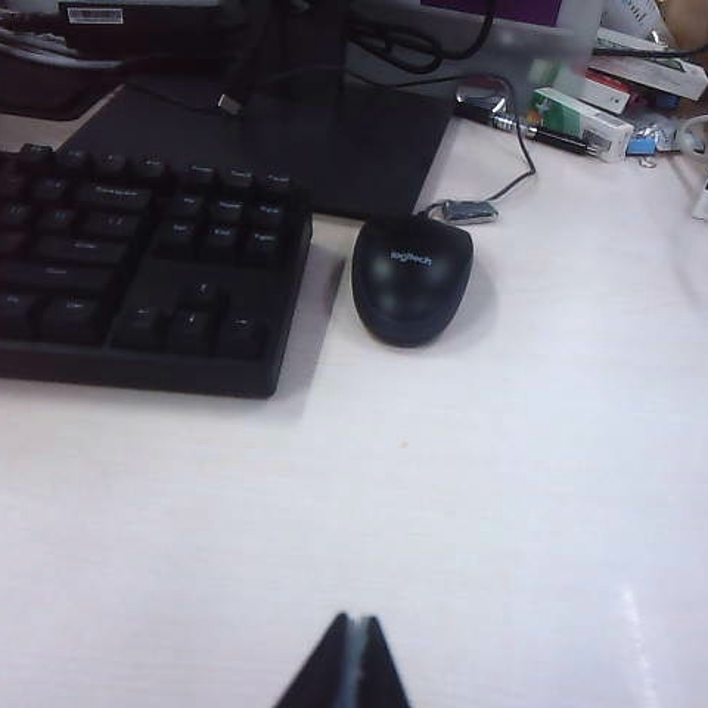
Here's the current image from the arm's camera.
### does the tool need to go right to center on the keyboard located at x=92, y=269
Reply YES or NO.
NO

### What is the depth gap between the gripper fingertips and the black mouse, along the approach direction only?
approximately 9.6 in

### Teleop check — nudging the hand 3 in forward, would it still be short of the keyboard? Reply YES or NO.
YES

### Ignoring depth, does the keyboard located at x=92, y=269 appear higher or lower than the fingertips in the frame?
higher

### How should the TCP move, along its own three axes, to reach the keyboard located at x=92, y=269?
left 5.2 in; down 1.1 in; forward 8.0 in

